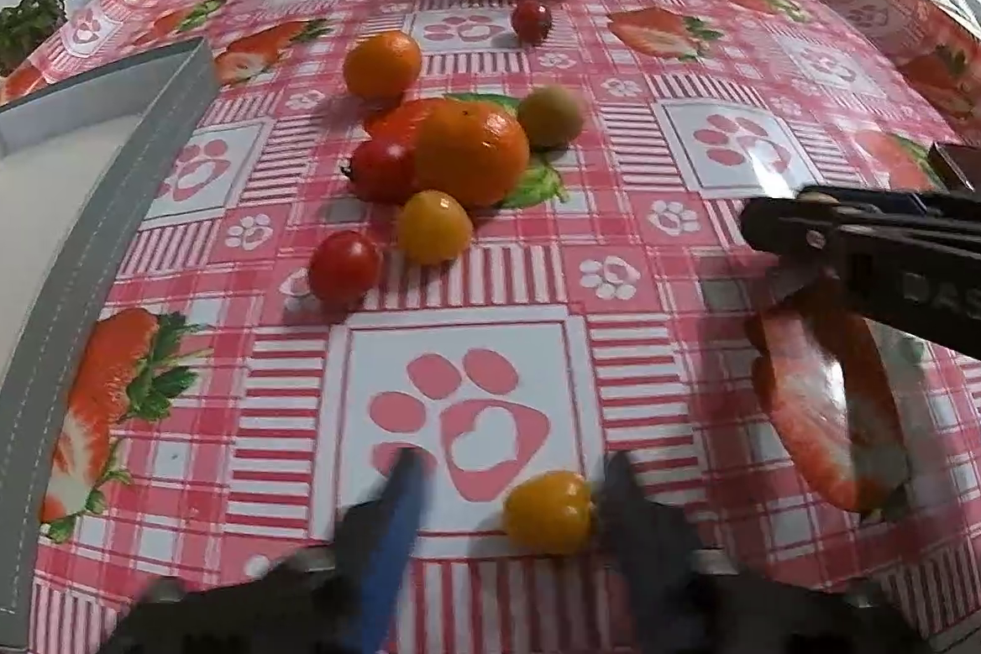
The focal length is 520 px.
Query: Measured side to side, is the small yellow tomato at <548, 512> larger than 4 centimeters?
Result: No
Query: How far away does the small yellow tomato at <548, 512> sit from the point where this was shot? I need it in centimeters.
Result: 10.8 centimeters
